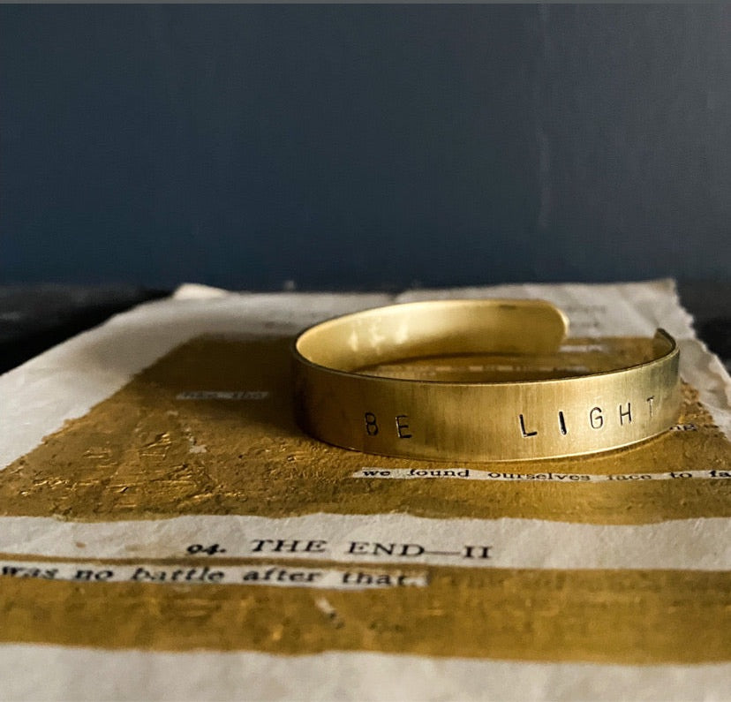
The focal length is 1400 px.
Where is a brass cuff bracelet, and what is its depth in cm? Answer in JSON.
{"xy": [473, 405], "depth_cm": 21.3}
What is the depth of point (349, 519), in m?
0.200
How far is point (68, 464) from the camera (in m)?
0.226
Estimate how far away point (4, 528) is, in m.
0.201
